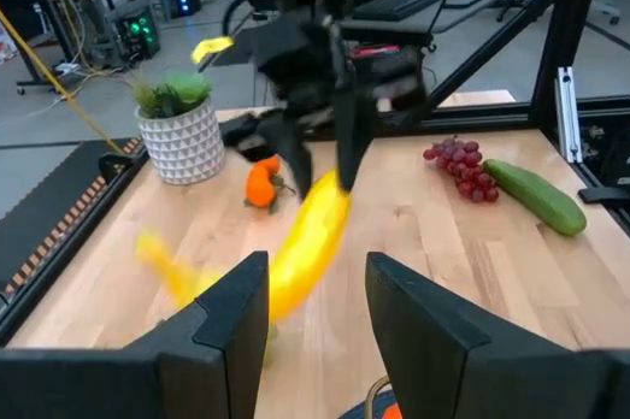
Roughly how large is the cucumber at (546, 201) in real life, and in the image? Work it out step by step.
Actual span ≈ 15.2 cm
Endpoints: (492, 159), (582, 229)
Span in pixels = sqrt((582 - 492)^2 + (229 - 159)^2) = 114 px
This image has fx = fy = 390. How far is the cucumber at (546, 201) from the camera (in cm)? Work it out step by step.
Depth = focal length * actual span / span in pixels = 390 * 15.2 / 114 = 52.0 cm
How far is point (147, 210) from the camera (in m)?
0.64
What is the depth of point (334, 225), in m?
0.29
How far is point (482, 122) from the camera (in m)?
0.69
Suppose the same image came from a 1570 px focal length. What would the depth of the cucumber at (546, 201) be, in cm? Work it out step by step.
Depth = focal length * actual span / span in pixels = 1570 * 15.2 / 114 = 209.3 cm
